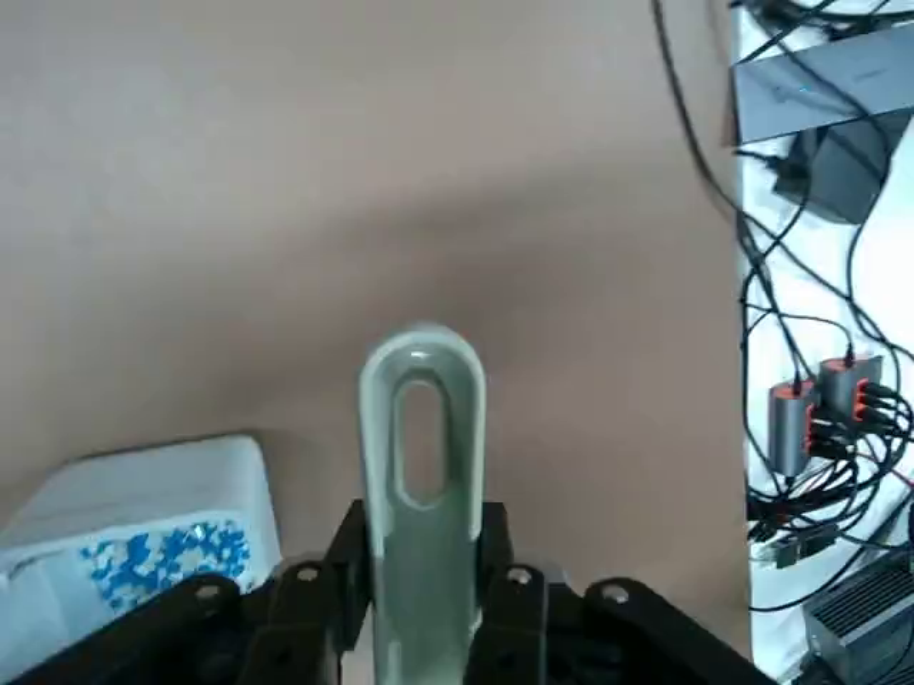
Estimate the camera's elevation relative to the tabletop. About 42.1 cm
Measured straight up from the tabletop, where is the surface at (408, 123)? About 0.0 cm
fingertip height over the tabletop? About 29.0 cm
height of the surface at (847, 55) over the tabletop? About 3.9 cm
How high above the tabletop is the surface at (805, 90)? About 3.1 cm
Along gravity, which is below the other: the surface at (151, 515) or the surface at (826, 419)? The surface at (826, 419)
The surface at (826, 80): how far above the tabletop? About 3.7 cm
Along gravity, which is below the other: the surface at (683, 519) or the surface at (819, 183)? The surface at (683, 519)
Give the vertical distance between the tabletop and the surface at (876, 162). About 3.0 cm
